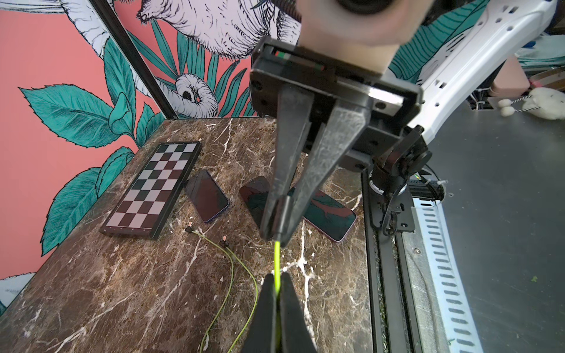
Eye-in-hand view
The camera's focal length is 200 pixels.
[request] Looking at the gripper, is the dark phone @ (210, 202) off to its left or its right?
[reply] It's left for the dark phone @ (210, 202).
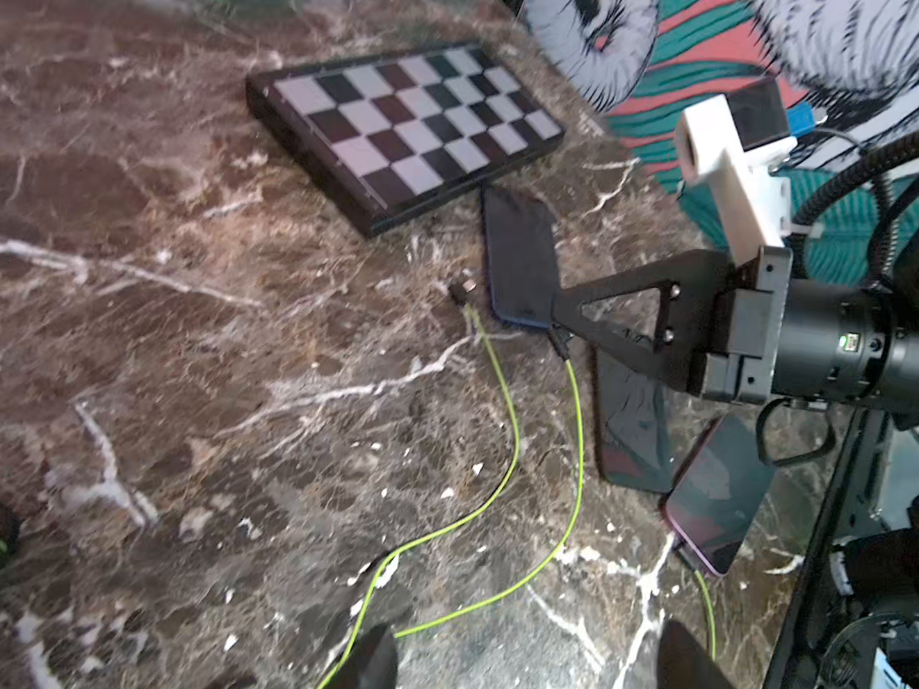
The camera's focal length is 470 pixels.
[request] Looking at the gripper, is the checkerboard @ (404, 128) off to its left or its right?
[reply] It's left for the checkerboard @ (404, 128).
